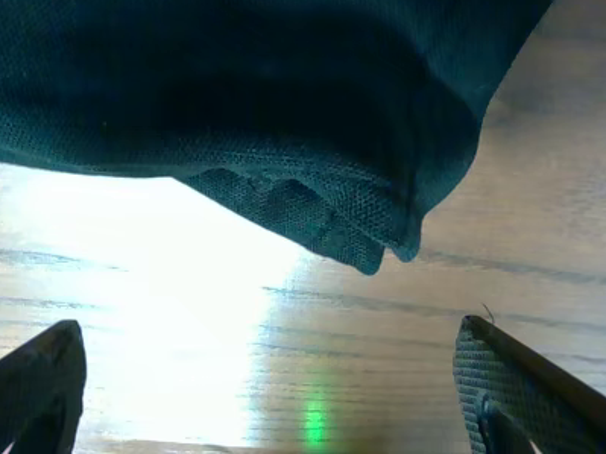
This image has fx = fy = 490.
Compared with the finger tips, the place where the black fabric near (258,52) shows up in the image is higher.
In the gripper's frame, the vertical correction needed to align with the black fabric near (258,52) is 5.2 centimeters up.
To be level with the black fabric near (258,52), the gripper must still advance 3.3 centimeters.
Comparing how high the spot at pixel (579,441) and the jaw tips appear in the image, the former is lower.
